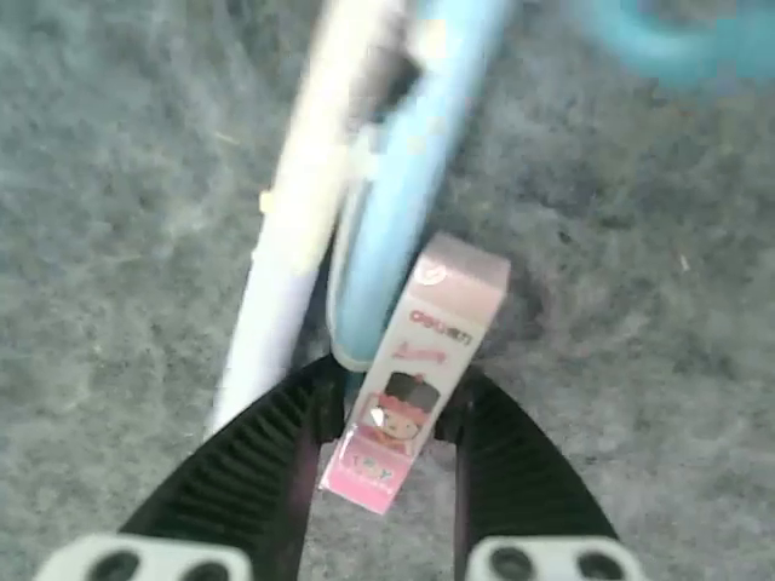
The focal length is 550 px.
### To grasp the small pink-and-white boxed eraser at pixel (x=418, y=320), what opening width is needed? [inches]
0.6 inches.

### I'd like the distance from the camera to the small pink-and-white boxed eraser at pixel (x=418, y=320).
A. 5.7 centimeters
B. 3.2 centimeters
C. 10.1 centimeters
C

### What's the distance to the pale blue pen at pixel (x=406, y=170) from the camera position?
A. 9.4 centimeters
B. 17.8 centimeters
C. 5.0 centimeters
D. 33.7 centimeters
A

